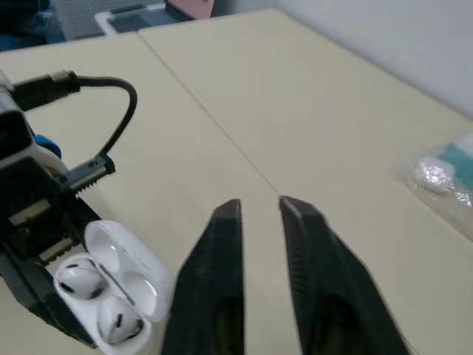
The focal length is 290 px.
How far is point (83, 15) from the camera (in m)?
0.984
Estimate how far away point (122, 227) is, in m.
0.141
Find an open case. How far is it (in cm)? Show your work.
Position in the image: (111, 288)
Edge pixels: (79, 253), (153, 327)
Size in pixels = sqrt((153 - 79)**2 + (327 - 253)**2) = 105 px
Actual size ~ 5.0 cm
Distance from the camera = focal length * actual size / size in pixels = 290 * 5.0 / 105 = 13.8 cm
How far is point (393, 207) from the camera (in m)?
0.352
